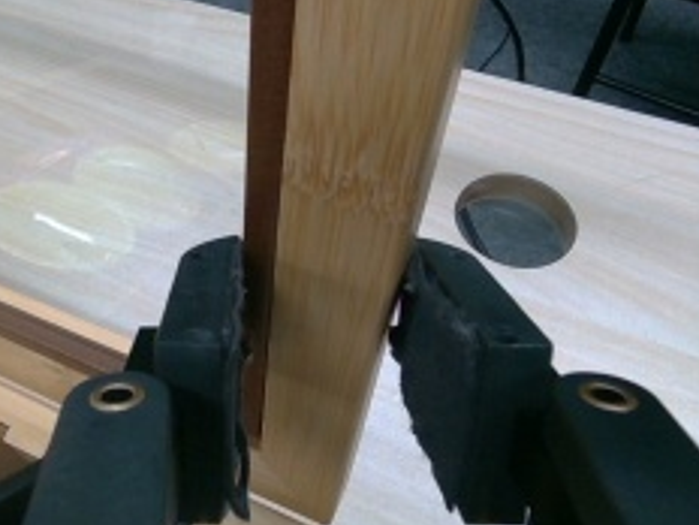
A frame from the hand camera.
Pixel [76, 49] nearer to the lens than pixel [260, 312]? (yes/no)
no
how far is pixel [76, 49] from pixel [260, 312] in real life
0.301 meters
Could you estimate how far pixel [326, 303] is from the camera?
0.091 meters
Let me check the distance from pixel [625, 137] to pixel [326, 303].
0.269 meters
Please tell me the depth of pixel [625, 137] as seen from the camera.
0.319 meters
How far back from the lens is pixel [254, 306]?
0.096 meters
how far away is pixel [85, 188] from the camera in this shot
0.284 meters
